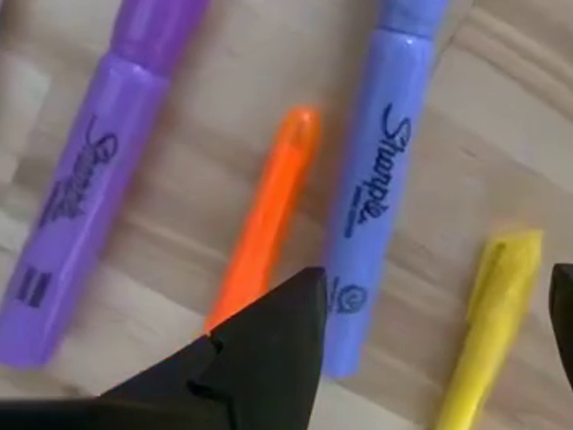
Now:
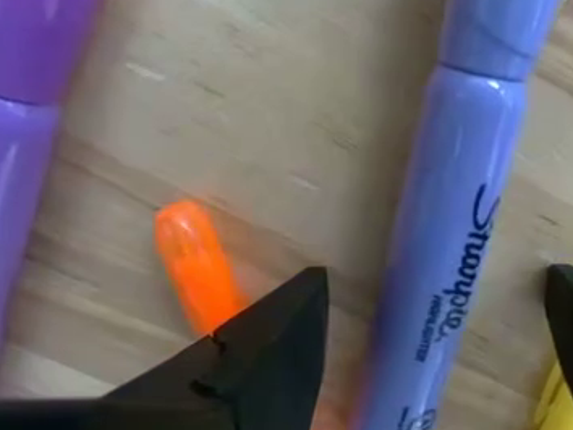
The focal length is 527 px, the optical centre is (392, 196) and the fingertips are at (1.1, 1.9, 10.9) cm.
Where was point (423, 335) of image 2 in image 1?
[348, 217]
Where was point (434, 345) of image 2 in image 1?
[357, 226]
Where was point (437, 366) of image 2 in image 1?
[365, 248]
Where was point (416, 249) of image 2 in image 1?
[352, 160]
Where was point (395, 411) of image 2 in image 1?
[331, 280]
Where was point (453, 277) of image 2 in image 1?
[369, 173]
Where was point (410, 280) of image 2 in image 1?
[346, 183]
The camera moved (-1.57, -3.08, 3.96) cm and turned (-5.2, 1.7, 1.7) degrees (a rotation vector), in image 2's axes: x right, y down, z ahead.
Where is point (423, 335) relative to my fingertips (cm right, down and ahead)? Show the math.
Same point in image 1: (348, 217)
Lens distortion: small
Without the rotation = (348, 217) rotated by (5.2, -1.7, -1.7) degrees = (332, 171)
Disparity in y = 171 − 335 = -164 px
Pixels from centre = 171 − 196 = -25 px
Depth = (focal length × move down − pixels from centre × move ahead) / disparity = (527 × (-3.08) − (-25) × 3.96) / (-164) = (-1623.16 − (-99)) / (-164) = -1524.16 / (-164) = 9.3 cm
Right of the camera = (x − centre x) × depth / focal length = (423 − 392) × 9.3 / 527 = 0.5 cm
Down from the camera = (y − centre y) × depth / focal length = (335 − 196) × 9.3 / 527 = 2.5 cm
Offset = (right, down, depth) − fingertips = (0.5, 2.5, 9.3) − (1.1, 1.9, 10.9) = (-0.6, 0.6, -1.6) cm
Is that point where the fingertips would close? yes
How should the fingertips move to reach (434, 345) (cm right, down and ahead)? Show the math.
Same point in image 1: (357, 226)
Lens distortion: small
Without the rotation = (357, 226) rotated by (5.2, -1.7, -1.7) degrees = (341, 179)
Disparity in y = 179 − 345 = -166 px
Pixels from centre = 179 − 196 = -17 px
Depth = (focal length × move down − pixels from centre × move ahead) / disparity = (527 × (-3.08) − (-17) × 3.96) / (-166) = (-1623.16 − (-67.32)) / (-166) = -1555.84 / (-166) = 9.4 cm
Right of the camera = (x − centre x) × depth / focal length = (434 − 392) × 9.4 / 527 = 0.7 cm
Down from the camera = (y − centre y) × depth / focal length = (345 − 196) × 9.4 / 527 = 2.7 cm
Offset = (right, down, depth) − fingertips = (0.7, 2.7, 9.4) − (1.1, 1.9, 10.9) = (-0.4, 0.8, -1.5) cm
Is that point where the fingertips would close? yes
